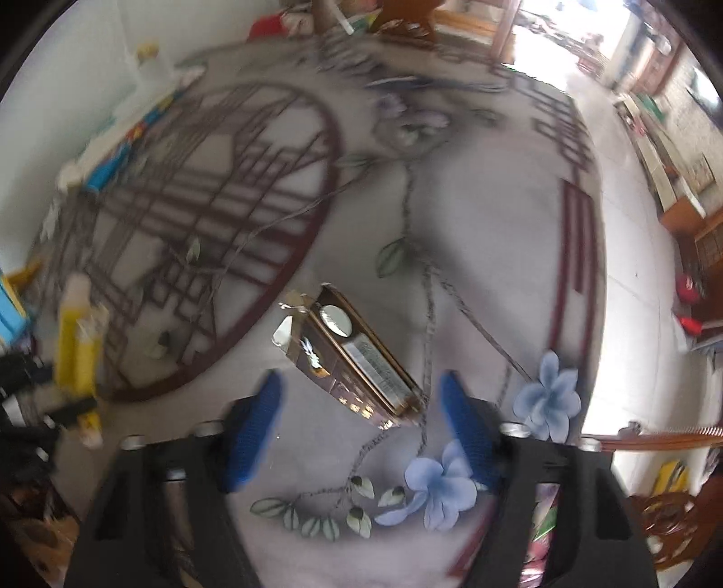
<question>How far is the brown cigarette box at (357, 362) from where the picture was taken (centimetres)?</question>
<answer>That's 11.8 cm.</answer>
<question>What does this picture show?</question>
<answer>A gripper's two blue-tipped fingers reach toward a small brown box on a grey table decorated with blue flowers, leafy branches and a dark red lattice pattern, with a room visible in the background.</answer>
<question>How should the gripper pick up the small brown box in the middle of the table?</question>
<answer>Close the fingers gently on its two long sides so the thin box isn't crushed.</answer>
